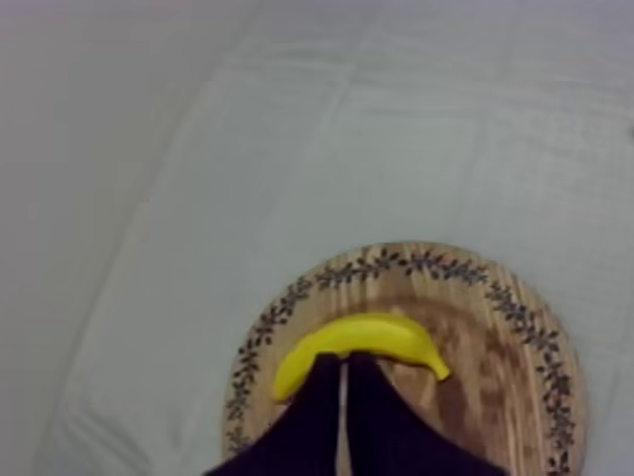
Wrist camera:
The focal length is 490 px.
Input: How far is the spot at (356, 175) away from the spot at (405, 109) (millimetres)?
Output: 91
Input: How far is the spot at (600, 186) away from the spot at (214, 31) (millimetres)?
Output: 527
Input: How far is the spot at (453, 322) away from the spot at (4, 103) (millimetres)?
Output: 512
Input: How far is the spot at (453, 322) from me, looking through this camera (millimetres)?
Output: 405
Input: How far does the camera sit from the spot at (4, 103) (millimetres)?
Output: 443
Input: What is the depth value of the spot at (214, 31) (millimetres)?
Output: 631
